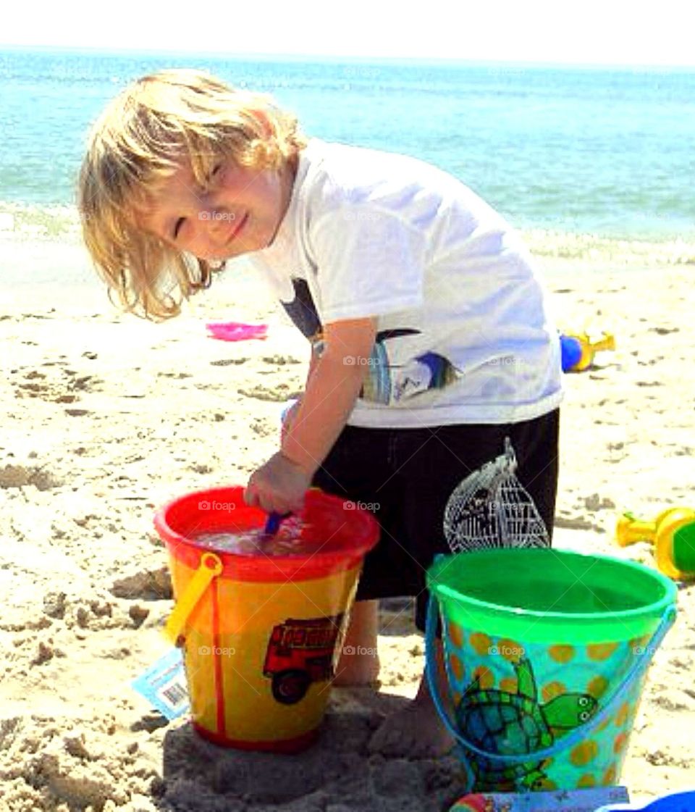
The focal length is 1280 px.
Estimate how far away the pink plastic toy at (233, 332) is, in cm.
433.2
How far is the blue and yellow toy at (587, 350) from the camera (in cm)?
397.5
